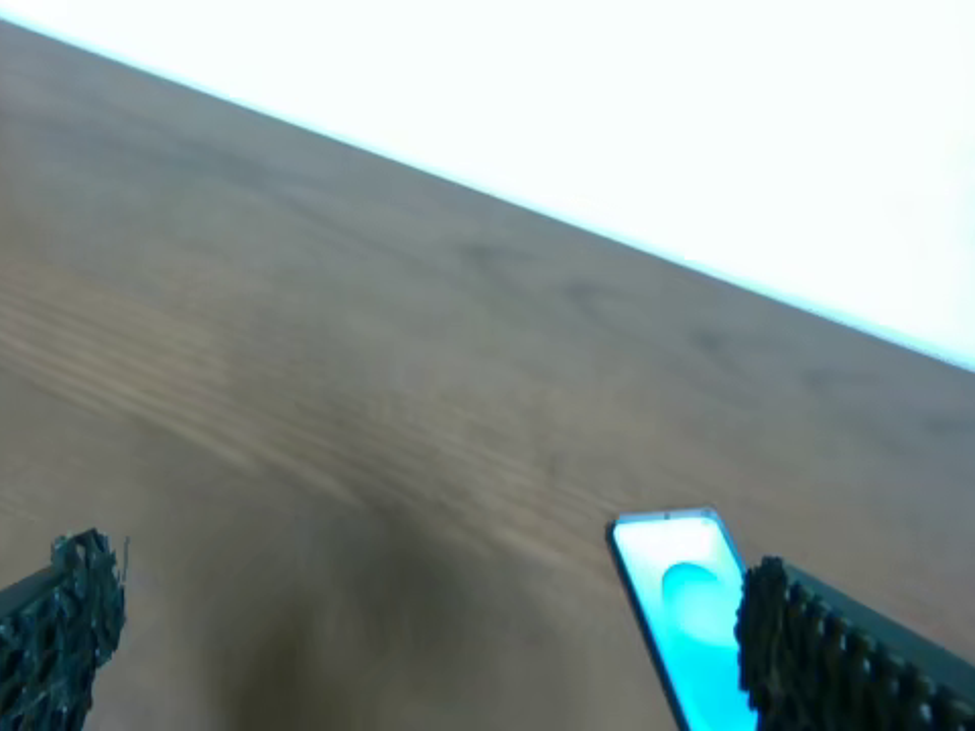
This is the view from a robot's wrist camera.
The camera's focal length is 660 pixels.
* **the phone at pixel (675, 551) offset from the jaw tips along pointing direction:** 0.22 m.
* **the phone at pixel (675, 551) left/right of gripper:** Right.
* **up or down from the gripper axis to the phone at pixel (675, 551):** Down.
